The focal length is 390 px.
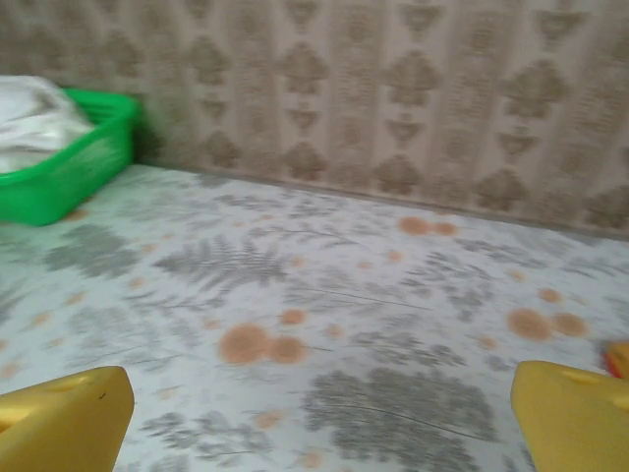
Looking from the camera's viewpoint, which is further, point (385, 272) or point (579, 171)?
point (579, 171)

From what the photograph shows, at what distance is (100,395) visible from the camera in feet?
0.27

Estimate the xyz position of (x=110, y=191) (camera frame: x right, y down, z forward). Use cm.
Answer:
(-31.0, -6.6, 57.0)

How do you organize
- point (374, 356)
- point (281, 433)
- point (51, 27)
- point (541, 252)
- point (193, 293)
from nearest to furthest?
point (281, 433)
point (374, 356)
point (193, 293)
point (541, 252)
point (51, 27)

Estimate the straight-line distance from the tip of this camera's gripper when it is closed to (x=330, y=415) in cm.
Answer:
24.5

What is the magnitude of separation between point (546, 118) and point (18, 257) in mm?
657

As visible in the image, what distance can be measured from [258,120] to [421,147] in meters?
0.24

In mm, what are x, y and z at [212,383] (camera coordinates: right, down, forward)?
(-91, 128, 333)

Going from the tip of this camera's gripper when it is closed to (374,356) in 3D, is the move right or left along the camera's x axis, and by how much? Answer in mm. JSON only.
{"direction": "right", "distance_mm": 52}

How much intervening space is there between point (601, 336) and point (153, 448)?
16.34 inches

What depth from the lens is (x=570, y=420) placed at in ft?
0.24

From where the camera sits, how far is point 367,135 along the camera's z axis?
531mm

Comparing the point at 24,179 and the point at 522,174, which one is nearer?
the point at 24,179

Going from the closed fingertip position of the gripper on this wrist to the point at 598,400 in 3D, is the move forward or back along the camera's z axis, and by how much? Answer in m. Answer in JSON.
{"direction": "back", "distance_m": 0.024}

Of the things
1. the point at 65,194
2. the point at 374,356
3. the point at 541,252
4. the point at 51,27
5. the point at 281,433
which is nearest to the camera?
the point at 281,433

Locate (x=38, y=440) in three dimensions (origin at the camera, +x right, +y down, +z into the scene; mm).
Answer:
(-47, 35, 65)

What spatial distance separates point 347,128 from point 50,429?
509mm

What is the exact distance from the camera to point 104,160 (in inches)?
21.73

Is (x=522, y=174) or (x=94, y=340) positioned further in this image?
(x=522, y=174)

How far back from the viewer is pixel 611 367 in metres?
0.33

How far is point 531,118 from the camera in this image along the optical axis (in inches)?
18.02

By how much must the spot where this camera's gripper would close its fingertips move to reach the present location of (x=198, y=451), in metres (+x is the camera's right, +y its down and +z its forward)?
(-0.092, 0.129, 0.196)

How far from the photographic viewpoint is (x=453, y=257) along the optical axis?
45.8 centimetres

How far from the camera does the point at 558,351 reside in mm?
356

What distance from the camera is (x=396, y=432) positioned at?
0.988 feet

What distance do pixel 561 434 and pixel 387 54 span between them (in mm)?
465

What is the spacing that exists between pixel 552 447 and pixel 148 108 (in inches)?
26.25
